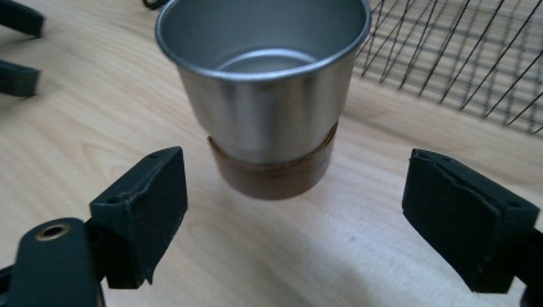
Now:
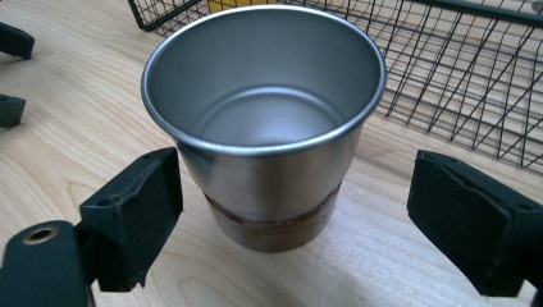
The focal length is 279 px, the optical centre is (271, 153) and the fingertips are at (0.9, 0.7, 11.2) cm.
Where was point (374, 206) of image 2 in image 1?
[367, 160]
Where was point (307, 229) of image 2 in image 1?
[305, 174]
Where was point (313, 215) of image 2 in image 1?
[309, 159]
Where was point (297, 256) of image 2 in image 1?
[297, 204]
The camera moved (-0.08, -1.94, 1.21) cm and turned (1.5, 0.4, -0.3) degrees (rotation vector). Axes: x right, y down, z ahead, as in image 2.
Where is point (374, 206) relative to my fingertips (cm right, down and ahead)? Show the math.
Same point in image 1: (367, 160)
Lens distortion: small
Corrected for the turn = (367, 160) rotated by (-1.5, -0.4, 0.3) degrees = (365, 168)
Shift in y = 168 - 206 = -38 px
Pixels from centre = 168 - 153 = 15 px
Depth = (focal length * move down - pixels from centre * move ahead) / shift = (279 * (-1.94) - 15 * 1.21) / (-38) = (-541.26 - 18.15) / (-38) = -559.41 / (-38) = 14.7 cm
Right of the camera = (x - centre x) * depth / focal length = (374 - 271) * 14.7 / 279 = 5.4 cm
Down from the camera = (y - centre y) * depth / focal length = (206 - 153) * 14.7 / 279 = 2.8 cm
From the fingertips = (right, down, depth) - fingertips = (5.4, 2.8, 14.7) - (0.9, 0.7, 11.2) = (4.5, 2.1, 3.5) cm
Between the fingers? no
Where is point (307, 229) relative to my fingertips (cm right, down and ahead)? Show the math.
Same point in image 1: (305, 174)
Lens distortion: small
Corrected for the turn = (305, 174) rotated by (-1.5, -0.4, 0.3) degrees = (303, 182)
Shift in y = 182 - 229 = -47 px
Pixels from centre = 182 - 153 = 29 px
Depth = (focal length * move down - pixels from centre * move ahead) / shift = (279 * (-1.94) - 29 * 1.21) / (-47) = (-541.26 - 35.09) / (-47) = -576.35 / (-47) = 12.3 cm
Right of the camera = (x - centre x) * depth / focal length = (307 - 271) * 12.3 / 279 = 1.6 cm
Down from the camera = (y - centre y) * depth / focal length = (229 - 153) * 12.3 / 279 = 3.4 cm
From the fingertips = (right, down, depth) - fingertips = (1.6, 3.4, 12.3) - (0.9, 0.7, 11.2) = (0.7, 2.7, 1.1) cm
Between the fingers? no
